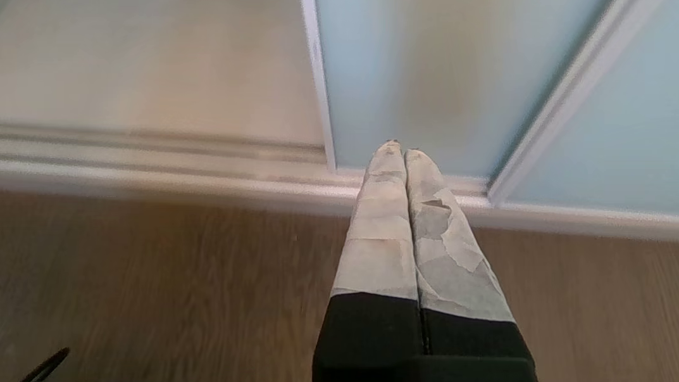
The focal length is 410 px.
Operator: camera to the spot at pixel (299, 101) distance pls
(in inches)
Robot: 29.5
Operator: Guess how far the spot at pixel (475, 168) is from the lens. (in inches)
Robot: 25.0
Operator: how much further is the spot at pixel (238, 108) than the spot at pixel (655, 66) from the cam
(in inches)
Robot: 15.4
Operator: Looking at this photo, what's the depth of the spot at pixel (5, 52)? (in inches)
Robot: 32.3
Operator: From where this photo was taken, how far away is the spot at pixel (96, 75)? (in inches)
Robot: 31.1
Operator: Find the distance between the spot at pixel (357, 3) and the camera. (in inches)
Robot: 15.0
